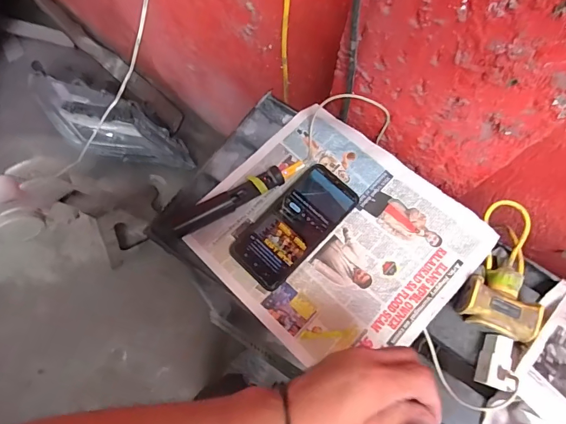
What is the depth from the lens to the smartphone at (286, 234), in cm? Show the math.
Edge pixels: (246, 271), (339, 179)
True size across the line of sight ~ 17.2 cm
Size in pixels = sqrt((339 - 246)**2 + (271 - 179)**2) = 131 px
Focal length ~ 400 px
Depth = focal length * true size / size in pixels = 400 * 17.2 / 131 = 52.5 cm
